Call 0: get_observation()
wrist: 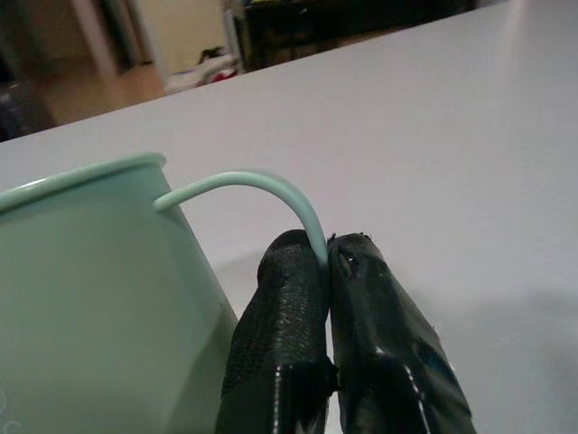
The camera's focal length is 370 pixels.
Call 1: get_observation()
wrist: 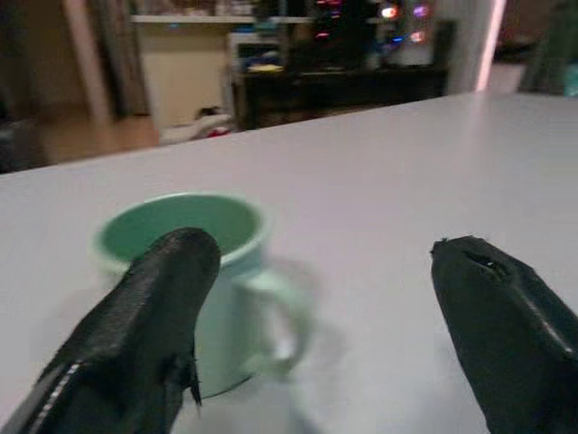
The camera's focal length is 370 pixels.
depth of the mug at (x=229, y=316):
6.2 in
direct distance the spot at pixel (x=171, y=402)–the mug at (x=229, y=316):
3.6 in
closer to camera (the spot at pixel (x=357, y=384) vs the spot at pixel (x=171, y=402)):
the spot at pixel (x=171, y=402)
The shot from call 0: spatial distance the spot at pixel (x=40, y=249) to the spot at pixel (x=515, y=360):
6.7 in
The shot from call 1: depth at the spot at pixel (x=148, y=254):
3.2 in
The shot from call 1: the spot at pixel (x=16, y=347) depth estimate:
8.5 in
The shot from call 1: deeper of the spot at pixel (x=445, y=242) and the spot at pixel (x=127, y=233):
the spot at pixel (x=127, y=233)
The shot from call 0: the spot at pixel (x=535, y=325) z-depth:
6.4 in
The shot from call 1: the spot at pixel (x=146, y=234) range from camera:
8.1 in
